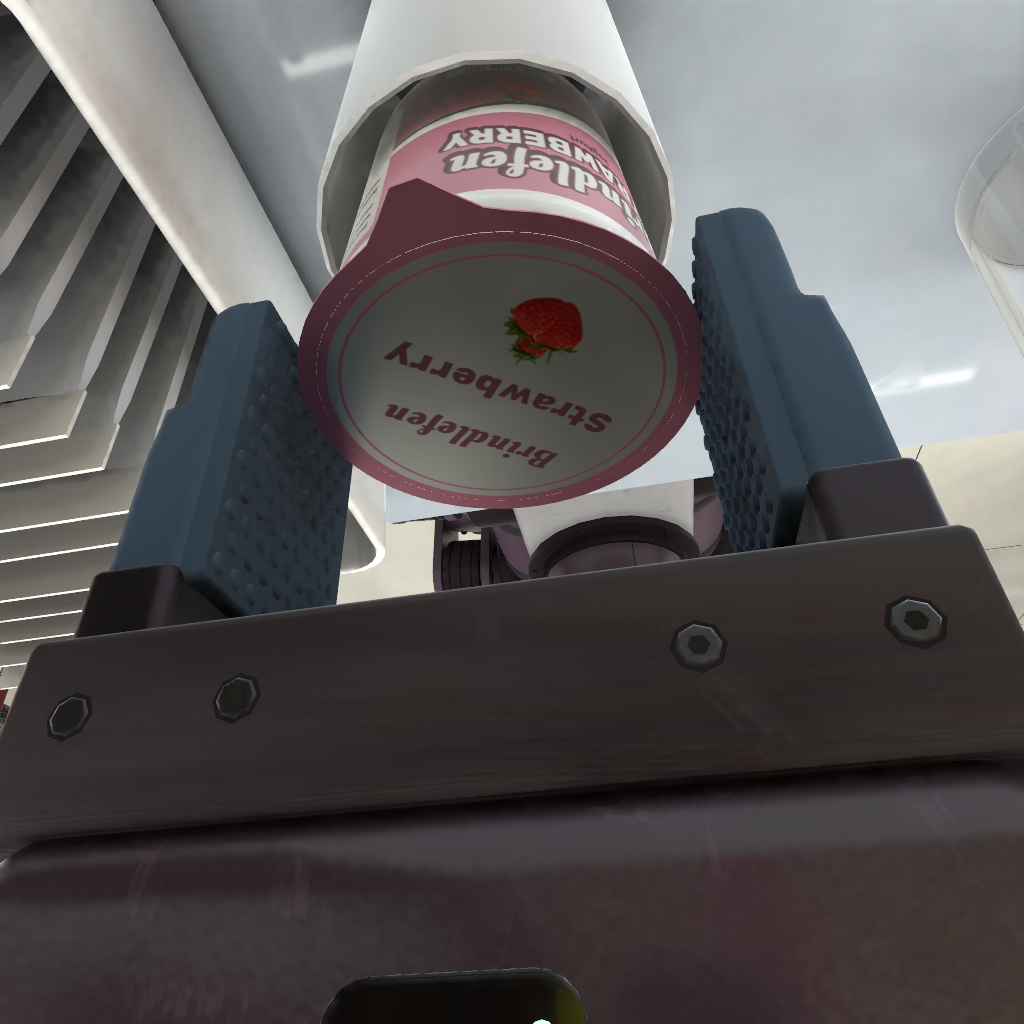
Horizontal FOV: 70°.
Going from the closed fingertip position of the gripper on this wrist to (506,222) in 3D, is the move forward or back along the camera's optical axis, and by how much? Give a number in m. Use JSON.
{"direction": "back", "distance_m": 0.030}

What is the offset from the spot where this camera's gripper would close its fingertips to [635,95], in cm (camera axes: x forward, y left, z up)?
(1.0, -2.6, 5.0)

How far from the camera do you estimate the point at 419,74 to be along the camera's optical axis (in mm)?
123

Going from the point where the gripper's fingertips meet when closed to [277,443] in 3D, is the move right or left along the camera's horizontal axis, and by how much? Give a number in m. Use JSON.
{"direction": "left", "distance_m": 0.034}

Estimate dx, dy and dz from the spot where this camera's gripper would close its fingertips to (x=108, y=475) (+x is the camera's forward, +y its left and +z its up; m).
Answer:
(0.072, 0.109, -0.019)

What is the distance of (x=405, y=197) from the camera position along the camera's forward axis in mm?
95

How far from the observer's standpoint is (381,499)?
31.2cm

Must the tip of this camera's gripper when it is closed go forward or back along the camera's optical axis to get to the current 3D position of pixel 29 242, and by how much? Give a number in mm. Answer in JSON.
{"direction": "forward", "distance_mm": 52}

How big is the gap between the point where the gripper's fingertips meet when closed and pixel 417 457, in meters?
0.026

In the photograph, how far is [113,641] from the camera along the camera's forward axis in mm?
76

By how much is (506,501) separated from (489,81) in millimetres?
79

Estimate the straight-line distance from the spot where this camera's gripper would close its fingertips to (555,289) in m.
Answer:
0.023

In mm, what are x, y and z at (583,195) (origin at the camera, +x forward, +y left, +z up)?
(111, -11, 48)

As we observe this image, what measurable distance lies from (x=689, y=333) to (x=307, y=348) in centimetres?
6.1

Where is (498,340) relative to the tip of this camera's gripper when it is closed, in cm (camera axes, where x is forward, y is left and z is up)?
(-1.3, 0.0, -0.2)

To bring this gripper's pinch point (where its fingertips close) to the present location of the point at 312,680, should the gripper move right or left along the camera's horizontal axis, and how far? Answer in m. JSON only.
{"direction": "left", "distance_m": 0.017}

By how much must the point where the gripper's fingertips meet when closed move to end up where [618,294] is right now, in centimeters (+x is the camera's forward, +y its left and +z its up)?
(-2.0, -1.8, 0.3)

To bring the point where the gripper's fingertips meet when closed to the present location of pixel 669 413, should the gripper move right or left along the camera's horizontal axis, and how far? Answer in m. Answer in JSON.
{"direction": "right", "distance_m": 0.031}

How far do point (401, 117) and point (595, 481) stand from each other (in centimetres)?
7.9

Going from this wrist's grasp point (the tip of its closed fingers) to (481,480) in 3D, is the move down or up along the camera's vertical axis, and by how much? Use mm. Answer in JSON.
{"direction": "down", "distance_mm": 23}
